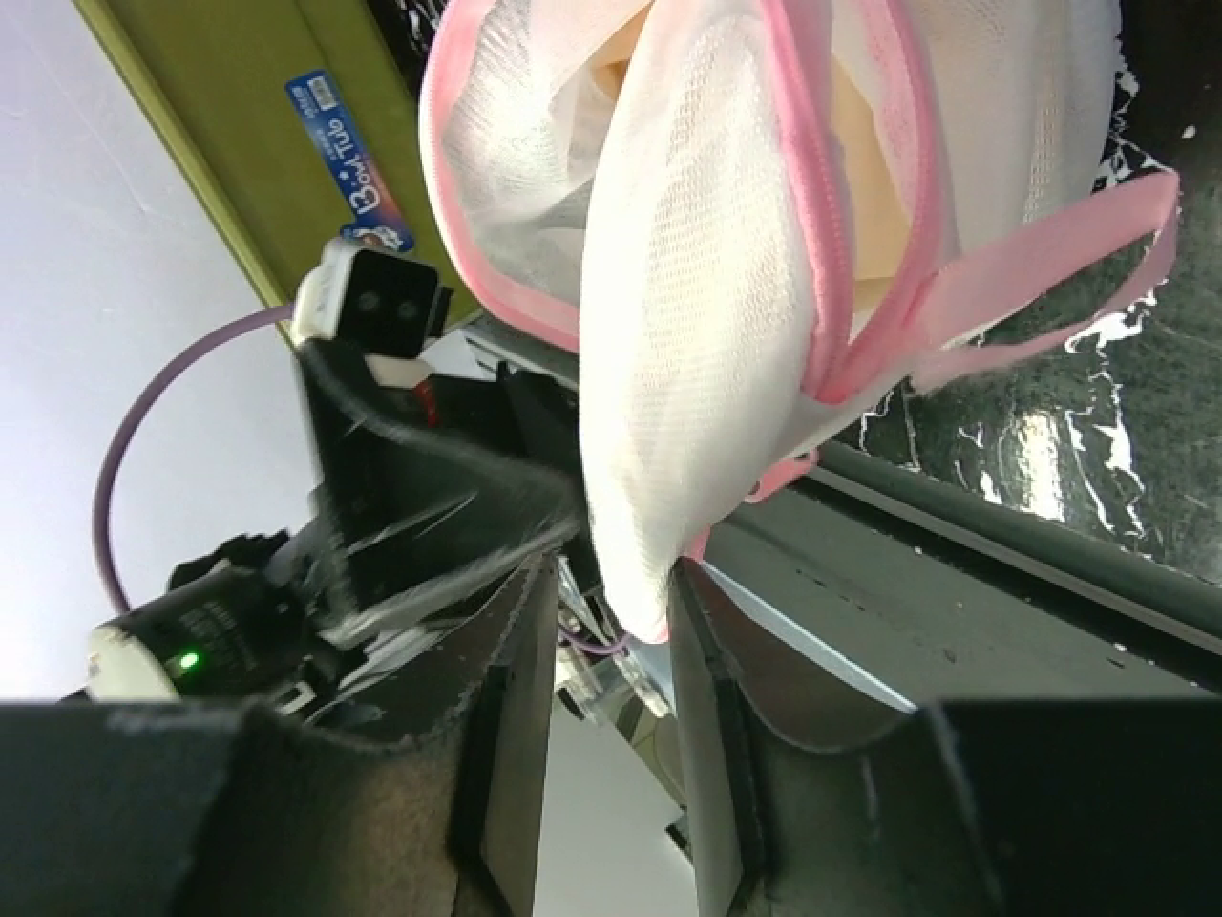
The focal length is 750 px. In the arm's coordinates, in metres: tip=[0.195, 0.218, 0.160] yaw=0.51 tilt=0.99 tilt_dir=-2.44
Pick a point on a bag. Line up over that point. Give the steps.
Bag: at (787, 199)
Going straight down, the gripper lands at: (1088, 261)
Error right in the image ≈ -0.006 m
Error up in the image ≈ 0.067 m
Image right, in the arm's axes = (cos(yaw), sin(yaw)) = (cos(0.51), sin(0.51)) = (0.873, 0.488)
Image up, in the arm's axes = (-sin(yaw), cos(yaw)) = (-0.488, 0.873)
Move = error right × image right + error up × image up = -0.006 × (0.873, 0.488) + 0.067 × (-0.488, 0.873) = (-0.038, 0.056) m
Goal = tip + move = (0.195, 0.218) + (-0.038, 0.056) = (0.157, 0.274) m
Length of the move = √((-0.038)² + 0.056²) = 0.068 m
Lined up already (within 0.02 m)? 0.068 ≥ 0.02, so no
